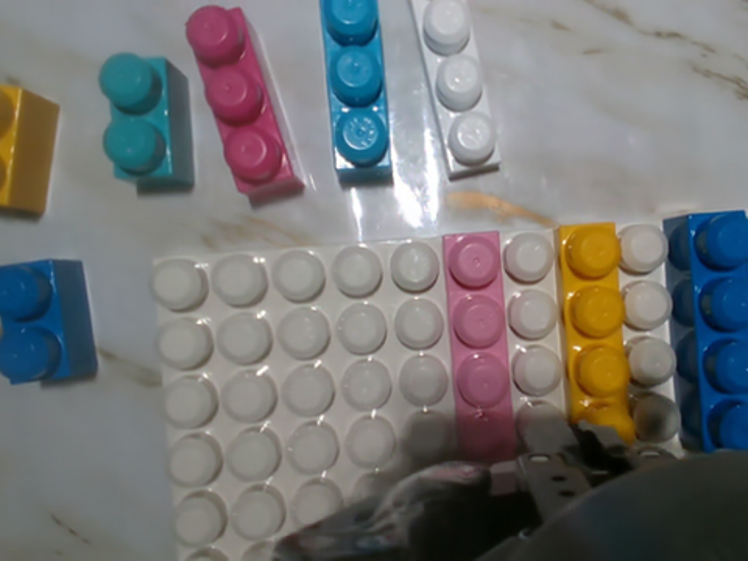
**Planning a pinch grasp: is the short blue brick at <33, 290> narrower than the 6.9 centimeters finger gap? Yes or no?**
Yes.

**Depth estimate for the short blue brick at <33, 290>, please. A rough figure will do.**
36 centimeters.

